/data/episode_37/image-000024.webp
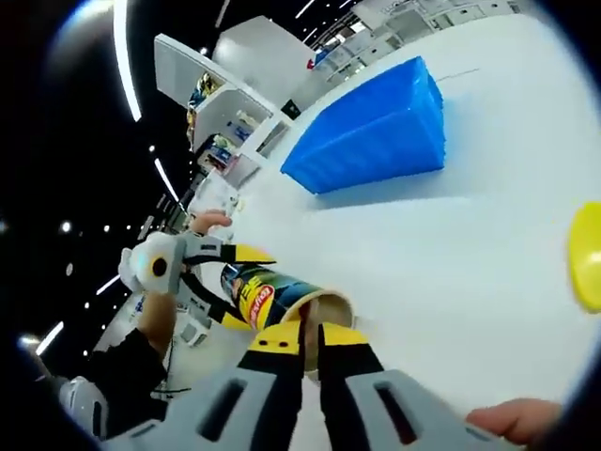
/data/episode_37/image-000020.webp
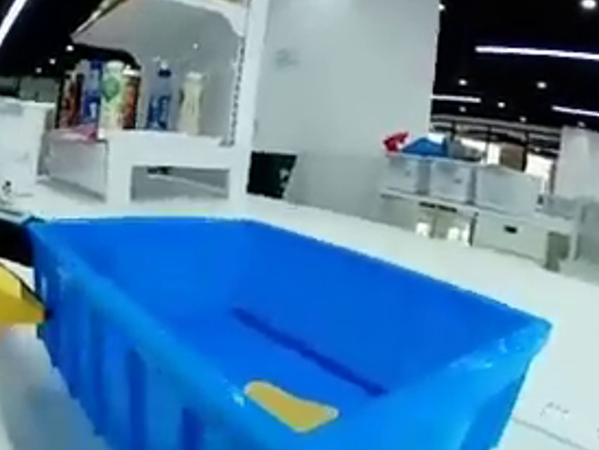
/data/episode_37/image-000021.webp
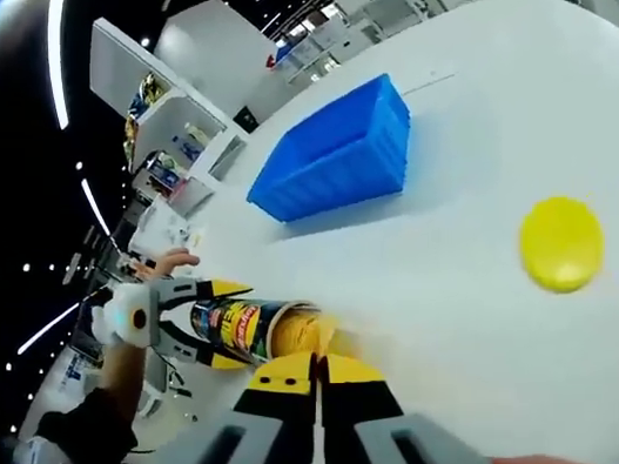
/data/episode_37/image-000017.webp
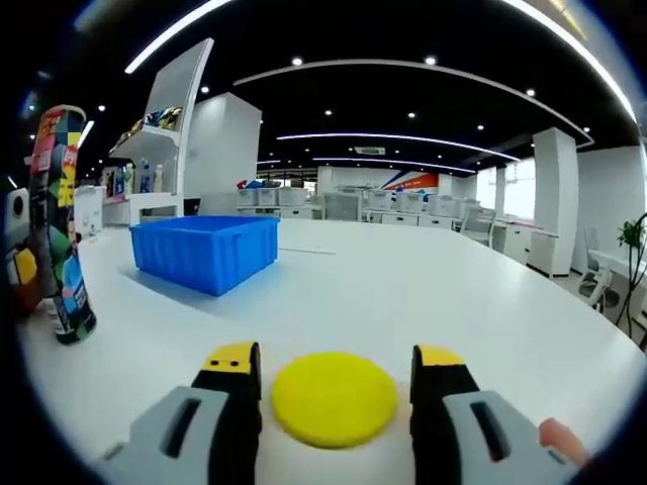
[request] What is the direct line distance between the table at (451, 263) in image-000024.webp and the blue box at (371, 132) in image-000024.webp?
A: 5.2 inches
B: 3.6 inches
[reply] A
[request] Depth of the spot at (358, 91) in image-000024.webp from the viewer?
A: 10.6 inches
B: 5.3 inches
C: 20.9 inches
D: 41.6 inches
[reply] A
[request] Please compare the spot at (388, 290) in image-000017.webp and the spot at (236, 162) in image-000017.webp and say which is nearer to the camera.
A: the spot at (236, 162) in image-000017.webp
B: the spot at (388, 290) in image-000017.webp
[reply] B
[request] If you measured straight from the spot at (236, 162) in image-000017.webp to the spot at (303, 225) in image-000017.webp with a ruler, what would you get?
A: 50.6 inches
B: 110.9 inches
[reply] B
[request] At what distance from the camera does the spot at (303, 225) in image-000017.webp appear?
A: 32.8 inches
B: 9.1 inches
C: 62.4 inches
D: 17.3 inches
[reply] A
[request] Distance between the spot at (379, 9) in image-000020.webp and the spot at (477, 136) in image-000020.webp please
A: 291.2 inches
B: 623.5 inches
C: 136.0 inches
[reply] C
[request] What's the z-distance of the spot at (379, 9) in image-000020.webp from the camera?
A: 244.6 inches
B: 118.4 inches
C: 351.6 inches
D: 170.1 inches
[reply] B
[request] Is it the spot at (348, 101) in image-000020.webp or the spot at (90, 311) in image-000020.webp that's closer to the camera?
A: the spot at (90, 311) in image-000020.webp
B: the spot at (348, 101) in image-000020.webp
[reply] A
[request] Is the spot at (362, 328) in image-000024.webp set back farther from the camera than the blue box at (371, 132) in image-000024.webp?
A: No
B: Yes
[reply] A
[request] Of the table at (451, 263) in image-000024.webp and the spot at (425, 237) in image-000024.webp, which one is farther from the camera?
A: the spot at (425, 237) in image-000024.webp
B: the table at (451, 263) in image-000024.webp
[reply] A
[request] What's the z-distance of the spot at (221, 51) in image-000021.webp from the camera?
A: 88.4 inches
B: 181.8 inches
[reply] A
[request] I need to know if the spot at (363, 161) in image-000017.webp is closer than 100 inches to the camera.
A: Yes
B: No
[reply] B
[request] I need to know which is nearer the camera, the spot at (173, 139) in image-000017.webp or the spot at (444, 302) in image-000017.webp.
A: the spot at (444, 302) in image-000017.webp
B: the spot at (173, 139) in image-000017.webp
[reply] A
